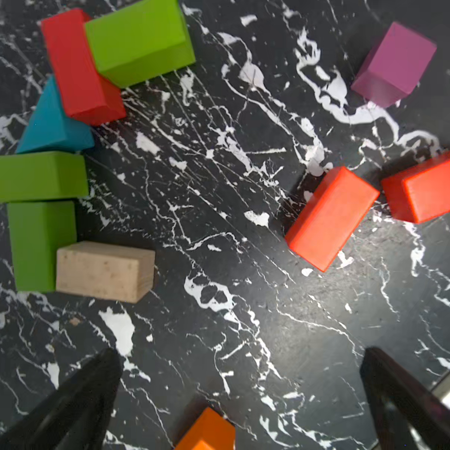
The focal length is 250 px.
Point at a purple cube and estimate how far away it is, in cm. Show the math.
Location: (393, 63)
Edges: (369, 53), (418, 82)
Apparent size = √((418 - 369)² + (82 - 53)²) = 57 px
True size ≈ 3.2 cm
Distance = focal length · true size / apparent size = 250 · 3.2 / 57 = 14.0 cm
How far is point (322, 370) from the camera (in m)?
0.201
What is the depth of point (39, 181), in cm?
17.0
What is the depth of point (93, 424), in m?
0.079
